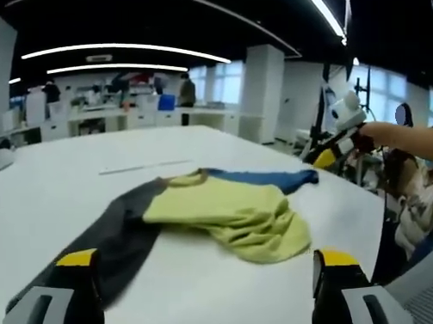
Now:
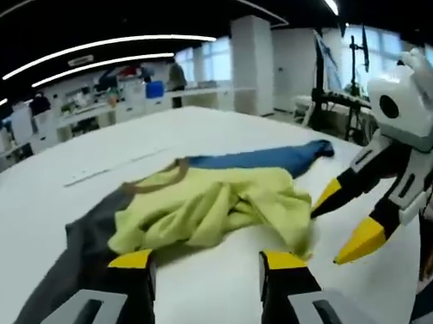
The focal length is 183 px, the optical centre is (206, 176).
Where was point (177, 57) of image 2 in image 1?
[191, 73]
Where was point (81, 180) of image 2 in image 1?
[113, 171]
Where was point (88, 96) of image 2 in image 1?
[98, 95]
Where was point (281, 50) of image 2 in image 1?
[291, 82]
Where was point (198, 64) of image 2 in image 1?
[210, 83]
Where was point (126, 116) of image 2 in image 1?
[138, 123]
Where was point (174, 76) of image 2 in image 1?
[184, 91]
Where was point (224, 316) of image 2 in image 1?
[238, 264]
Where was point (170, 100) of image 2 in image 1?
[179, 115]
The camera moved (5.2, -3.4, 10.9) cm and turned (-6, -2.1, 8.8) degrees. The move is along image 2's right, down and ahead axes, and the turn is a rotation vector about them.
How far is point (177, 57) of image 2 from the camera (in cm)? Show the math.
Same point in image 1: (191, 73)
Lens distortion: too large to triangulate
Depth by eye ≈ 528.9 cm
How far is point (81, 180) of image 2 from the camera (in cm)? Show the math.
Same point in image 1: (113, 171)
Lens distortion: too large to triangulate
Depth by eye ≈ 35.7 cm
